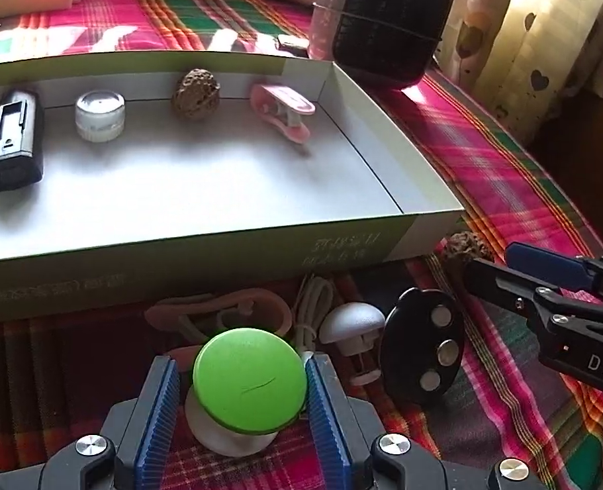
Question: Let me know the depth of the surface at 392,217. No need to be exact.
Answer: 7 inches

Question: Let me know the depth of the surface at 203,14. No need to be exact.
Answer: 15 inches

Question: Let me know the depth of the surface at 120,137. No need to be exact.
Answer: 8 inches

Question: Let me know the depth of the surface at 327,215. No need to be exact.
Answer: 8 inches

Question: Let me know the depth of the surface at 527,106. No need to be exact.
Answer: 32 inches

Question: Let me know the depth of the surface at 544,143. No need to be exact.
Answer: 36 inches

